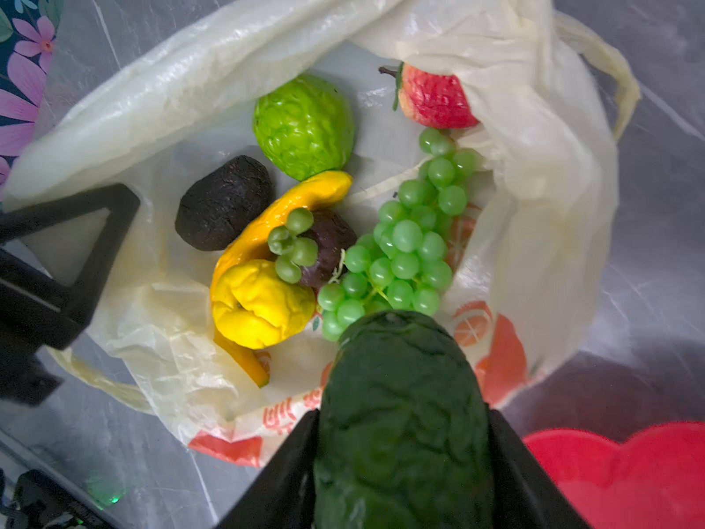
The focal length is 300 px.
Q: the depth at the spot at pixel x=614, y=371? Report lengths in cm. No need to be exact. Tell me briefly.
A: The depth of the spot at pixel x=614, y=371 is 18 cm.
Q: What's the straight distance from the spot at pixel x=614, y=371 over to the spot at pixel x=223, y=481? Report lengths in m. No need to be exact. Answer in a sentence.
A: The distance separating the spot at pixel x=614, y=371 and the spot at pixel x=223, y=481 is roughly 0.35 m.
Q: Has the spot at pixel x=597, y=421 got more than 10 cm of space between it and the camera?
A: yep
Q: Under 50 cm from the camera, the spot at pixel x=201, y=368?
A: yep
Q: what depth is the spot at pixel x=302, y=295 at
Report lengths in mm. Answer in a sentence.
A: Looking through the camera, the spot at pixel x=302, y=295 is about 243 mm away.
